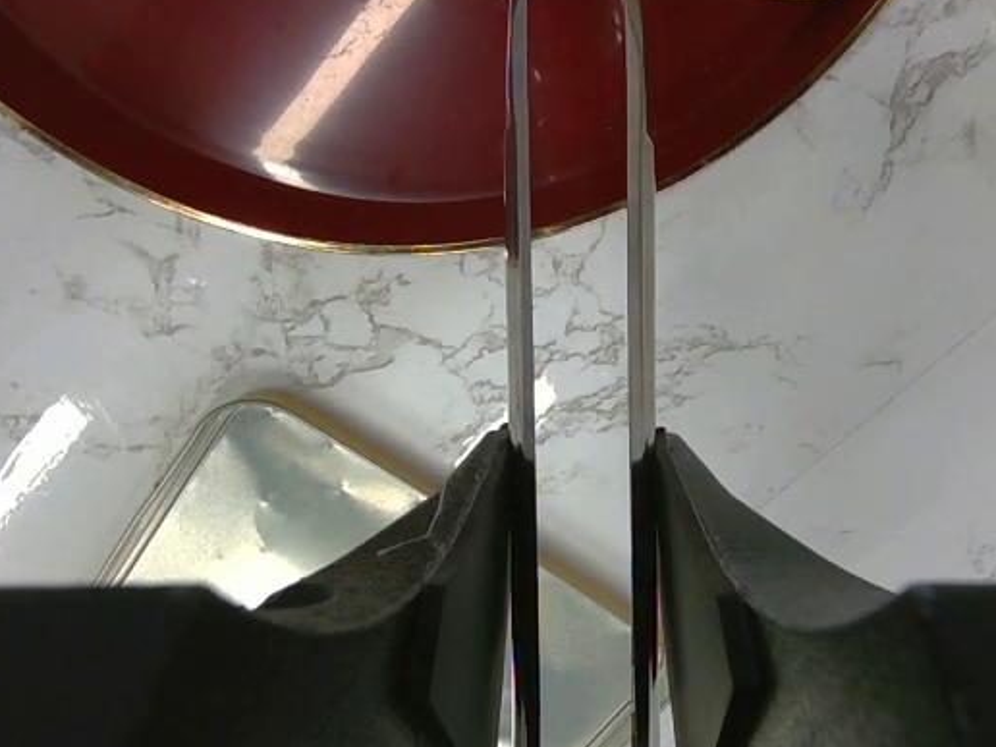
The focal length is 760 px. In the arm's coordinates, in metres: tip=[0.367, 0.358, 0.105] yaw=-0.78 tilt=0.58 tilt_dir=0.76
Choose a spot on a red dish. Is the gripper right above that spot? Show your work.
Red dish: at (276, 56)
Spot straight below the gripper: (579, 332)
Offset right in the picture ~ -0.082 m
Offset up in the picture ~ 0.081 m
Picture right, in the arm's axes = (cos(yaw), sin(yaw)) = (cos(-0.78), sin(-0.78)) = (0.711, -0.703)
Picture up, in the arm's axes = (-sin(yaw), cos(yaw)) = (0.703, 0.711)
Move = offset right * picture right + offset up * picture up = -0.082 * (0.711, -0.703) + 0.081 * (0.703, 0.711) = (-0.001, 0.115) m
Goal = tip + move = (0.367, 0.358) + (-0.001, 0.115) = (0.366, 0.473) m
Length of the move = sqrt((-0.001)**2 + 0.115**2) = 0.115 m
Lined up (within 0.02 m)? 0.115 >= 0.02, so no
